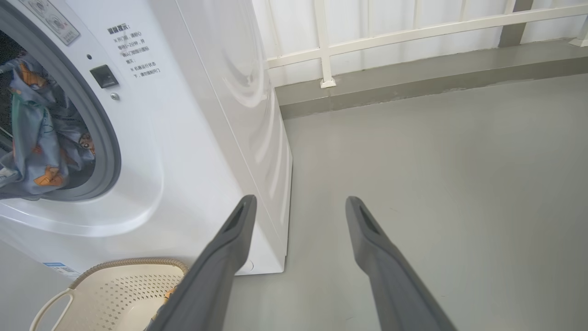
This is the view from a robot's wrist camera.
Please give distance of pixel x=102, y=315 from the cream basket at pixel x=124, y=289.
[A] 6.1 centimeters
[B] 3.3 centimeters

A

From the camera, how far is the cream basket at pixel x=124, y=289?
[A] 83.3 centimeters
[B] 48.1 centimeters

B

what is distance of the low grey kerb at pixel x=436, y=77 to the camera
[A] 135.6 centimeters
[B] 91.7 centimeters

B

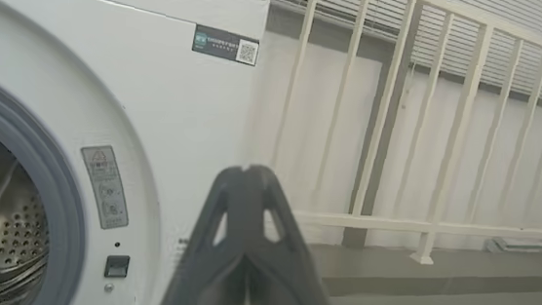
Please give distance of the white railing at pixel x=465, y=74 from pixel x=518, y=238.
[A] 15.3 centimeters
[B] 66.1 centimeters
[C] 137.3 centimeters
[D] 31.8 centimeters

B

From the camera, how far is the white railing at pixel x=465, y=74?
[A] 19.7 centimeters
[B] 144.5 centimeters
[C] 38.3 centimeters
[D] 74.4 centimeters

B

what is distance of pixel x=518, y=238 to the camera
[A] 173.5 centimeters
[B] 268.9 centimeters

A

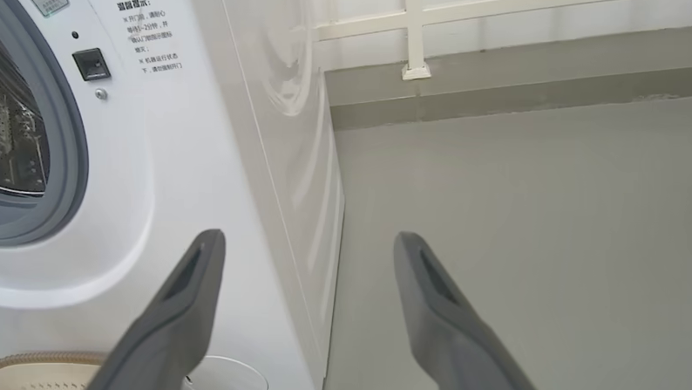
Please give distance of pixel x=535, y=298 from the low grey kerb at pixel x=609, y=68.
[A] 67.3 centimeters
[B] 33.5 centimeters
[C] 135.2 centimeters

A

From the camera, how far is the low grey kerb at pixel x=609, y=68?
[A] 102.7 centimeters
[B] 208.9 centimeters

A

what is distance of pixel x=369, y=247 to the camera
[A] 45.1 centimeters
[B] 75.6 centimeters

B

